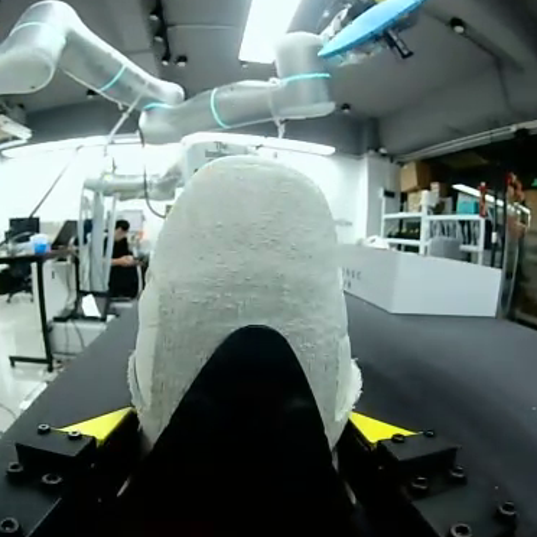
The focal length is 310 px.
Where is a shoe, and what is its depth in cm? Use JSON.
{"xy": [244, 256], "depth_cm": 8.1}
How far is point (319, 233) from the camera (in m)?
0.085
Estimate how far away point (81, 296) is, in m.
1.861
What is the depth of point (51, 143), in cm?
389.9
